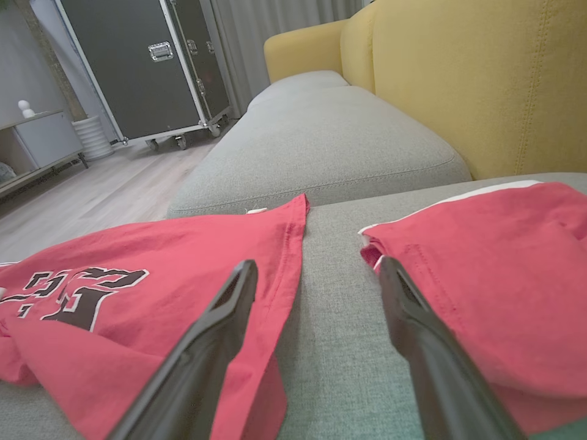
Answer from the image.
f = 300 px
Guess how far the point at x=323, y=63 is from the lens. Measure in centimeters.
243.2
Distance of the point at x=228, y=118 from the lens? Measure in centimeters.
337.2
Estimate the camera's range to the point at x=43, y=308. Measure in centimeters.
24.6
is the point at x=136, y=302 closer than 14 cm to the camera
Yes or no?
no
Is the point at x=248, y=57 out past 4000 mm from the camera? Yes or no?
no
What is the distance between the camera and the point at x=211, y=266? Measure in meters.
0.229
